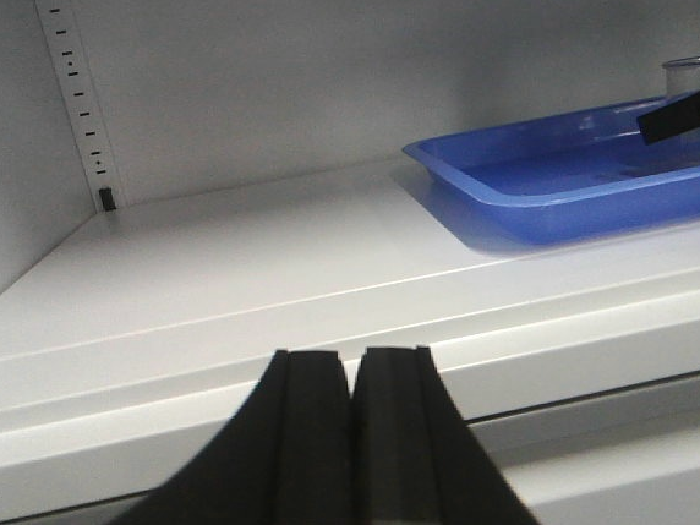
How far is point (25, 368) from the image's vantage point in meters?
0.289

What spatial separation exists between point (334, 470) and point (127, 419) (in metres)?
0.185

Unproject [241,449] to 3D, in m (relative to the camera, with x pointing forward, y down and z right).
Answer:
(0.082, 0.025, -0.014)

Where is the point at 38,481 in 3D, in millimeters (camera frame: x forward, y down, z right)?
(231, 82, -116)

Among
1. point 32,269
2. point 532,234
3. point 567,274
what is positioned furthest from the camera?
point 32,269

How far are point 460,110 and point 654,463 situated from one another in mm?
465

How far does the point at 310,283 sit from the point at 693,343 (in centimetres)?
18.6

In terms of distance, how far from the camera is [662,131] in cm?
41.9

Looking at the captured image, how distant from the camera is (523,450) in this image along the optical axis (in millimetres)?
260

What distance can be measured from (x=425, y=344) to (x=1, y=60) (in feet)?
1.400

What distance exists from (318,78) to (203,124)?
0.423 feet

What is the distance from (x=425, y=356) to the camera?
0.108 metres

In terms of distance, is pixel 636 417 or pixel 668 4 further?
pixel 668 4

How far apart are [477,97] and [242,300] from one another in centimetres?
43.1

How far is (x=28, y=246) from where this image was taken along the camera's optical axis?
47.1 centimetres

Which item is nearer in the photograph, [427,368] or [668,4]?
[427,368]

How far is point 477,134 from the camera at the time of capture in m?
0.538

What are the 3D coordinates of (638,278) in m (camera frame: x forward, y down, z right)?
(0.268, 0.007, 0.127)

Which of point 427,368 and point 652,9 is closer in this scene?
point 427,368

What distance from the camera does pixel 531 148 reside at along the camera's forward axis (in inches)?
21.25

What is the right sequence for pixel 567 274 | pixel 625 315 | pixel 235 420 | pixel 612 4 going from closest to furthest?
pixel 235 420 → pixel 625 315 → pixel 567 274 → pixel 612 4

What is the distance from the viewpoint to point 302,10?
1.973 feet

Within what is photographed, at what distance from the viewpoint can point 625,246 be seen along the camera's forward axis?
1.015ft
